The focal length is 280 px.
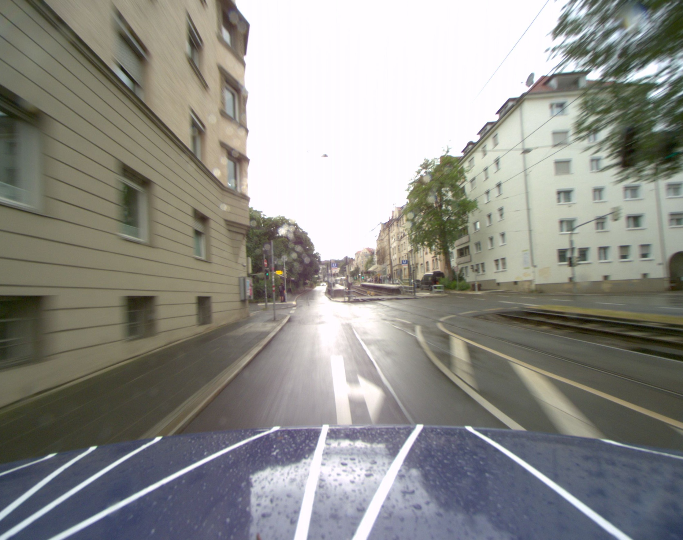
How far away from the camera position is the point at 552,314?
1170 centimetres

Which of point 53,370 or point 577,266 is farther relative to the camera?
point 577,266

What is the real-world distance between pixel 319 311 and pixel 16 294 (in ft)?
45.4

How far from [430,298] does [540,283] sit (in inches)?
458

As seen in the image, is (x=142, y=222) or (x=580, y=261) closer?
(x=142, y=222)

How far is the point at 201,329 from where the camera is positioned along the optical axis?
28.9 feet

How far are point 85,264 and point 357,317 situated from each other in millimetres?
10077

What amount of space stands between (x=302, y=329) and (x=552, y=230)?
89.2ft

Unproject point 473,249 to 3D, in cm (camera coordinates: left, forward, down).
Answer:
(-1731, 3838, -266)

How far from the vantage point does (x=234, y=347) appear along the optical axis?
22.8ft

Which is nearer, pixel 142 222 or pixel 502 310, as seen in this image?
pixel 142 222

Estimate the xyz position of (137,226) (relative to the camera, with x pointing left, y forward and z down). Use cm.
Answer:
(474, 624, -99)

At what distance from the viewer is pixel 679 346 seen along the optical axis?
6.65 m

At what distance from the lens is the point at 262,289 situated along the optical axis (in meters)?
26.5

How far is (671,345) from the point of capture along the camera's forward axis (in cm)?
667

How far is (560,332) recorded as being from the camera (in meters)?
8.58

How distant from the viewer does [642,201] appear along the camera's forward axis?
27272mm

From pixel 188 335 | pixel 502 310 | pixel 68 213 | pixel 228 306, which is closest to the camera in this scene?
pixel 68 213

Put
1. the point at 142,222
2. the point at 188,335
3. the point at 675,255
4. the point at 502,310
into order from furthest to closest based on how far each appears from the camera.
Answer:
the point at 675,255 > the point at 502,310 > the point at 188,335 > the point at 142,222

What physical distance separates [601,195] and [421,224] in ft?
52.5

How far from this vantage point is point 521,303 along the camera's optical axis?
15.9 meters

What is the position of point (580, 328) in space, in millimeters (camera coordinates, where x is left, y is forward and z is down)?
(-7567, 9261, 1901)

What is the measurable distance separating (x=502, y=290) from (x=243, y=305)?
28.5 m
